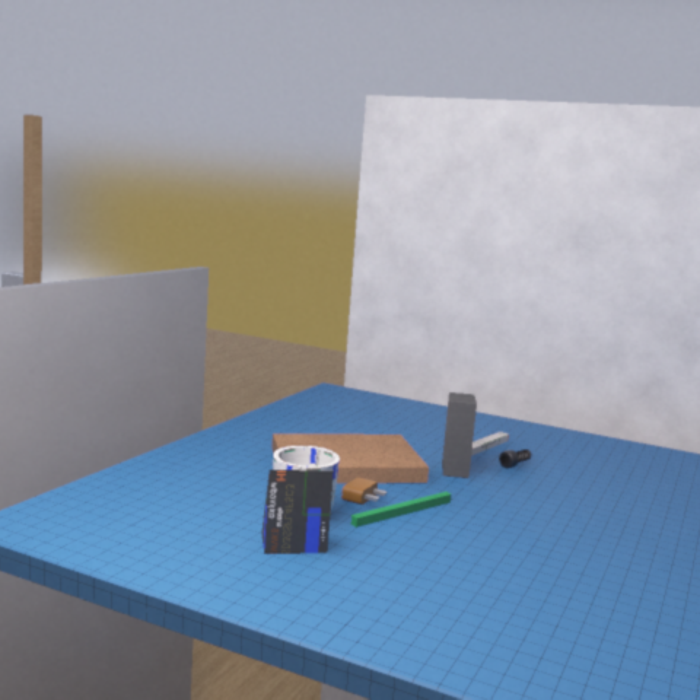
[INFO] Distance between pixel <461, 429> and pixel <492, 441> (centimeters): 16.8
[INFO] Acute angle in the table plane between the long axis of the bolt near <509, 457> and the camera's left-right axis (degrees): 41
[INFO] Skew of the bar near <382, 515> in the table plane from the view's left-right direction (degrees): 39
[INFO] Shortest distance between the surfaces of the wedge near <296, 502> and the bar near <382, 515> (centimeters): 4.3
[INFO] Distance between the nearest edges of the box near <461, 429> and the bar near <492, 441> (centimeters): 4.4
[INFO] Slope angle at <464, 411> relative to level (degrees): 90
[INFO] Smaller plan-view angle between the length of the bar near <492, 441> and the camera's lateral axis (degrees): 51
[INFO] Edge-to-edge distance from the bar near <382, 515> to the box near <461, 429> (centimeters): 8.6
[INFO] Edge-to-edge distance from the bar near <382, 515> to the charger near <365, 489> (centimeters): 2.4
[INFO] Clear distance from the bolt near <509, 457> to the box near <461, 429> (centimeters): 4.7
